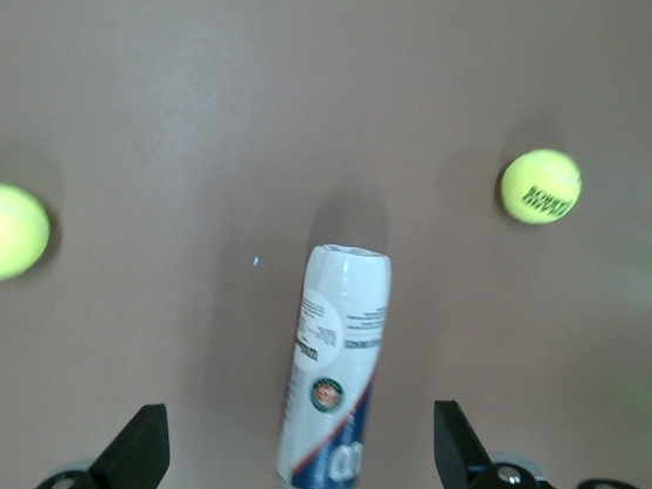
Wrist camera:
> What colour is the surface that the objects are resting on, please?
Greyish brown
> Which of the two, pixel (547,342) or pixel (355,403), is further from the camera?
Pixel (547,342)
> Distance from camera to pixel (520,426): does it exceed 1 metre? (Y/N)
N
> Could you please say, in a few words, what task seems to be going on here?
Possibly reaching for the spray can
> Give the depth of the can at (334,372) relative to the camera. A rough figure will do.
0.37 metres
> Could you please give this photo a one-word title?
Pickup
